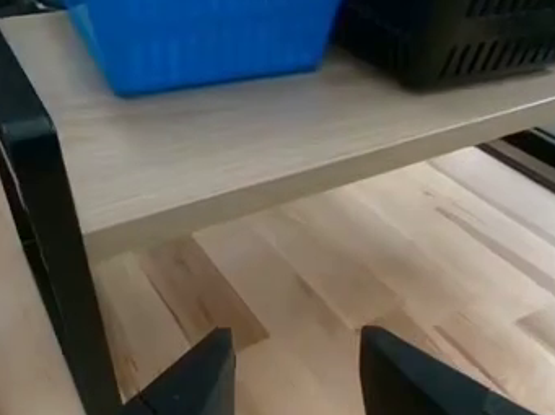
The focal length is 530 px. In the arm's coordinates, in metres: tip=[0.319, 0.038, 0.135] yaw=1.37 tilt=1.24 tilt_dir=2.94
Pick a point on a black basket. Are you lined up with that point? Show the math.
Black basket: pixel (451, 23)
Going straight down, the gripper lands: below the image
Error right in the image ≈ 0.060 m
Error up in the image ≈ 0.131 m
Image right, in the arm's axes = (cos(yaw), sin(yaw)) = (cos(1.37), sin(1.37)) = (0.199, 0.980)
Image up, in the arm's axes = (-sin(yaw), cos(yaw)) = (-0.980, 0.199)
Move = error right × image right + error up × image up = 0.060 × (0.199, 0.980) + 0.131 × (-0.980, 0.199) = (-0.116, 0.085) m
Target = tip + move = (0.319, 0.038) + (-0.116, 0.085) = (0.203, 0.123) m
Length of the move = √((-0.116)² + 0.085²) = 0.144 m
Lined up (within 0.02 m)? 0.144 ≥ 0.02, so no
